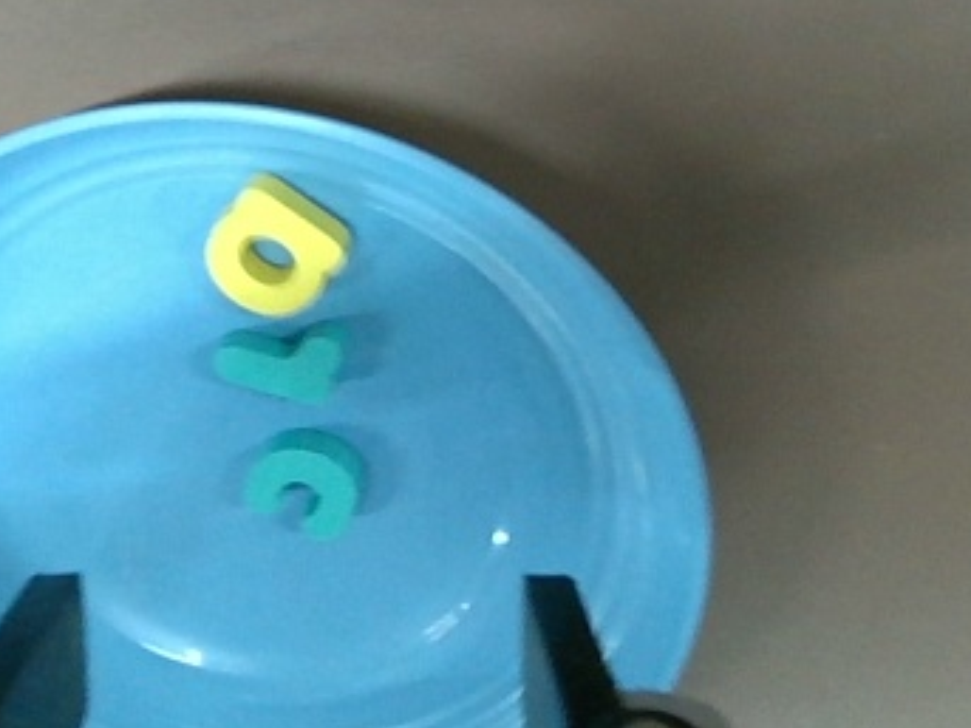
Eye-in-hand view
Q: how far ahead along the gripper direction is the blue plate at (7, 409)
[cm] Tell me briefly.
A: 8.0 cm from the fingertips.
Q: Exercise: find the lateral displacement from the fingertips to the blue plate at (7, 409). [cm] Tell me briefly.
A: That's 7.1 cm left.
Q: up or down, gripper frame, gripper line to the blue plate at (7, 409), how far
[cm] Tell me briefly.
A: Estimate: 1.0 cm up.
